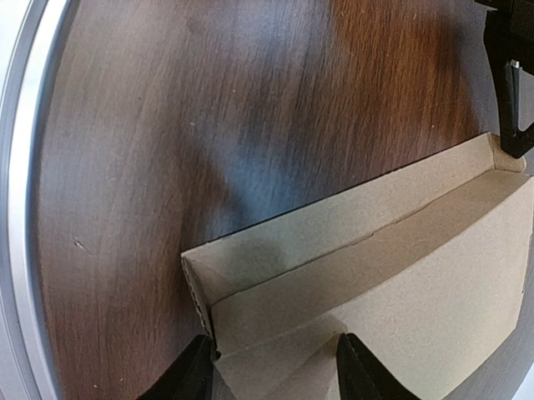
In the camera picture, the vertical way to aim at the cardboard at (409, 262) is up.
In the left-right direction, the cardboard is displaced from the claw by 5.0 centimeters right.
The z-distance from the camera to the cardboard is 9.5 centimeters.
